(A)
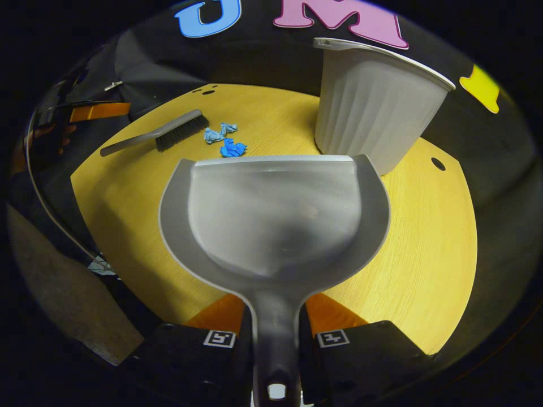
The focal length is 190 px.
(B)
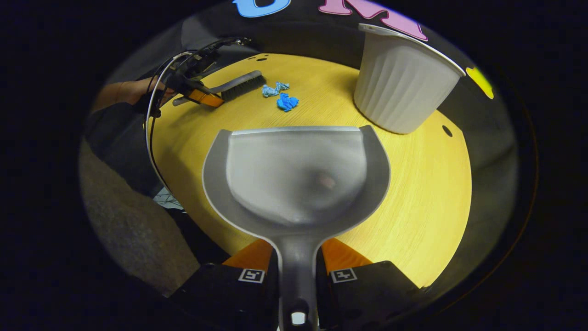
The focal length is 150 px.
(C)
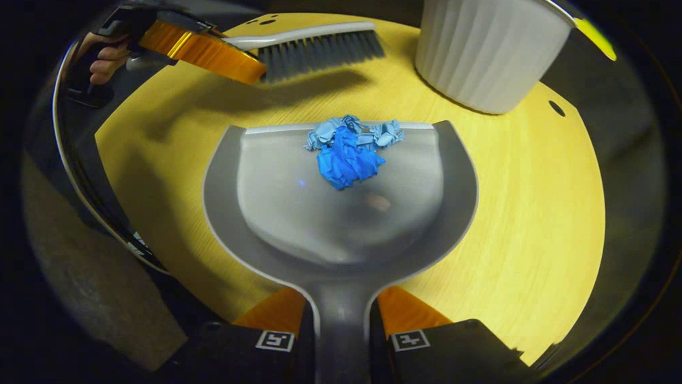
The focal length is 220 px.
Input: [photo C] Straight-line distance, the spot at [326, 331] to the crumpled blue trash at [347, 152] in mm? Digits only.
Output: 149
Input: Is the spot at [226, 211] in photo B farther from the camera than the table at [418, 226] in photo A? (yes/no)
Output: no
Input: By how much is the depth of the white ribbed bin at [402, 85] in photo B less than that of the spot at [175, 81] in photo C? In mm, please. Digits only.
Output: 153
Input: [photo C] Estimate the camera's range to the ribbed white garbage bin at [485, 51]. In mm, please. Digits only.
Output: 144
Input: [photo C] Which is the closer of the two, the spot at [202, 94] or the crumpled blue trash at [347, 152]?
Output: crumpled blue trash at [347, 152]
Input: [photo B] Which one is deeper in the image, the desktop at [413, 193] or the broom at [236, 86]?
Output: broom
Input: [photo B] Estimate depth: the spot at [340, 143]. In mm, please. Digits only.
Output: 184
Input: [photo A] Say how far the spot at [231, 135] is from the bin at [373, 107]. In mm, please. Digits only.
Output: 292
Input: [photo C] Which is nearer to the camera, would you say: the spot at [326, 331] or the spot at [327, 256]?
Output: spot at [326, 331]
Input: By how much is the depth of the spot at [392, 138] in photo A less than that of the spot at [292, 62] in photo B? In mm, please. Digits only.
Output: 262
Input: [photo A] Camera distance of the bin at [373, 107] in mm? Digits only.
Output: 174
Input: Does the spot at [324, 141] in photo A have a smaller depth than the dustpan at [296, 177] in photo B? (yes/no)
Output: no
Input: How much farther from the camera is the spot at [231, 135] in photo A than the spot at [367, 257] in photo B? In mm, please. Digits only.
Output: 201
